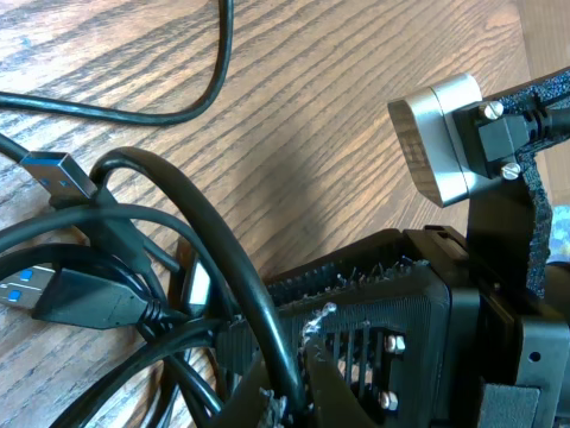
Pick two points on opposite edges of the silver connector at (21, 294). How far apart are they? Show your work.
Actual size ~ 1.1 cm
Endpoints: (12, 274), (27, 308)
Size in pixels = sqrt((27 - 12)**2 + (308 - 274)**2) = 37 px
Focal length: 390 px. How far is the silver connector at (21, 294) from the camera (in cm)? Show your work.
Distance = focal length * actual size / size in pixels = 390 * 1.1 / 37 = 11.6 cm
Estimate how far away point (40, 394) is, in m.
0.117
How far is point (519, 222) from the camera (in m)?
0.124
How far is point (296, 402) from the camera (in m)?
0.068
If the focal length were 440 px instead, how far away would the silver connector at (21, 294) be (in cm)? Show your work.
Distance = focal length * actual size / size in pixels = 440 * 1.1 / 37 = 13.1 cm
